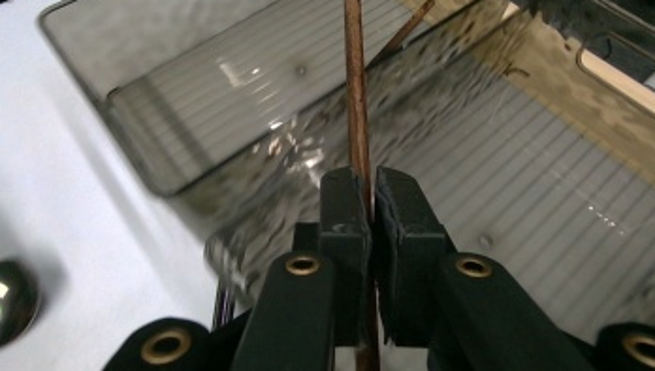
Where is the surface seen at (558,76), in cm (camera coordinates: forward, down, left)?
(28.3, -7.6, -16.1)

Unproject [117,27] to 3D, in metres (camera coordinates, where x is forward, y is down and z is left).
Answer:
(0.266, -0.106, 0.140)

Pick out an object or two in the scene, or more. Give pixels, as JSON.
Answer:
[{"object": "thin brown wooden chopstick", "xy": [356, 85]}]

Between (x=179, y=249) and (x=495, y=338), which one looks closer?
(x=495, y=338)

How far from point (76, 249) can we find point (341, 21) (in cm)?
25.0

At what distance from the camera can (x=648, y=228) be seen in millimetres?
249

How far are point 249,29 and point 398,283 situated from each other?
11.67 inches

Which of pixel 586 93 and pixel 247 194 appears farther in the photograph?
pixel 586 93

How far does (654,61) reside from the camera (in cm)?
23.2

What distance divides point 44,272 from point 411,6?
0.324m

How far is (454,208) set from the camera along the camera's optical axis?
257 mm

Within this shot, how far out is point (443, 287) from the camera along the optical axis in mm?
68

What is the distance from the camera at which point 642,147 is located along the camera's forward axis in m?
0.263

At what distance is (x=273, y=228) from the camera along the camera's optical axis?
8.46 inches

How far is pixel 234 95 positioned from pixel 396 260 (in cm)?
24.8

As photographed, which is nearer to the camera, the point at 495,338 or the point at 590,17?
the point at 495,338

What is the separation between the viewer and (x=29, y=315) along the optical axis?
22.4 centimetres

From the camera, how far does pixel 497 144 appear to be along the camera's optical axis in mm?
277
